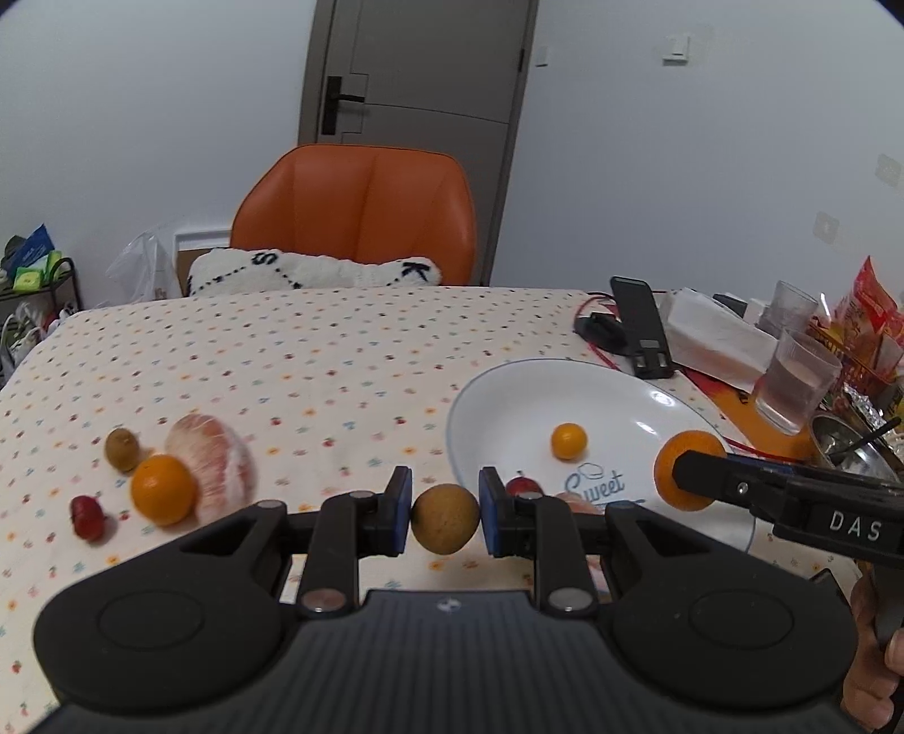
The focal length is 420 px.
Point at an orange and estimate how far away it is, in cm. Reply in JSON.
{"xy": [164, 488], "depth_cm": 17.4}
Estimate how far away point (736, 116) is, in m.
0.662
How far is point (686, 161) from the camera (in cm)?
84.4
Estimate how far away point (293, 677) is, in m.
0.041
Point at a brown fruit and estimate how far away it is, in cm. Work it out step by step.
Pixel: (447, 511)
Edges: (419, 542), (470, 492)
Apparent size = √((470 - 419)² + (542 - 492)²) = 71 px
Actual size ≈ 2.4 cm
Distance from the camera = focal length · actual size / apparent size = 420 · 2.4 / 71 = 14.2 cm
